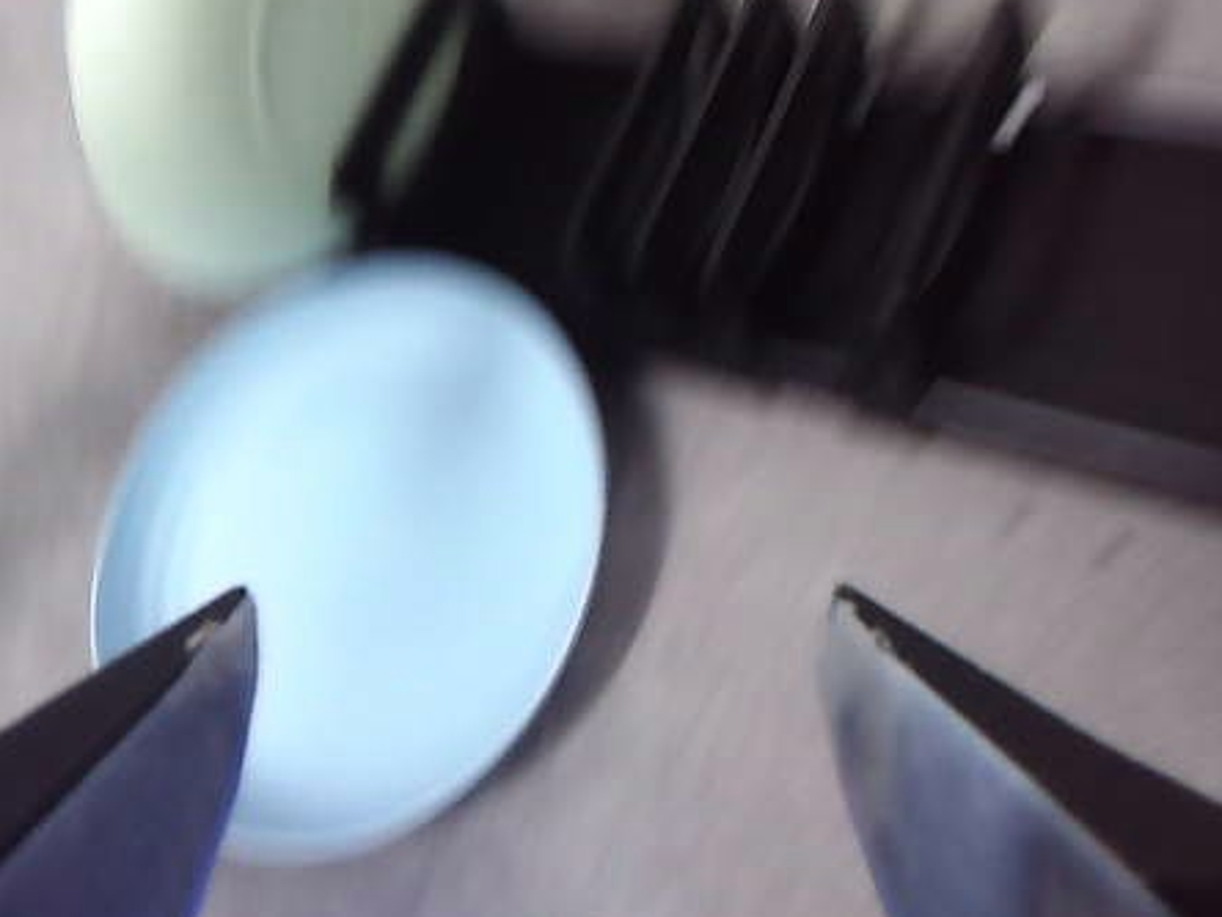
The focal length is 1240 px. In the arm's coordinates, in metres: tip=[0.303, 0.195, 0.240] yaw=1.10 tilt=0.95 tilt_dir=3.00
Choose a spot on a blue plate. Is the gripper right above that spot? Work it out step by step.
Blue plate: pixel (361, 532)
Going straight down, the gripper lands at: (912, 889)
Offset right in the image ≈ -0.176 m
Offset up in the image ≈ 0.125 m
Image right, in the arm's axes = (cos(yaw), sin(yaw)) = (cos(1.10), sin(1.10)) = (0.454, 0.891)
Image up, in the arm's axes = (-sin(yaw), cos(yaw)) = (-0.891, 0.454)
Move = offset right × image right + offset up × image up = -0.176 × (0.454, 0.891) + 0.125 × (-0.891, 0.454) = (-0.191, -0.100) m
Goal = tip + move = (0.303, 0.195) + (-0.191, -0.100) = (0.112, 0.095) m
Distance to move = √((-0.191)² + (-0.100)²) = 0.216 m
Lined up (within 0.02 m)? 0.216 ≥ 0.02, so no
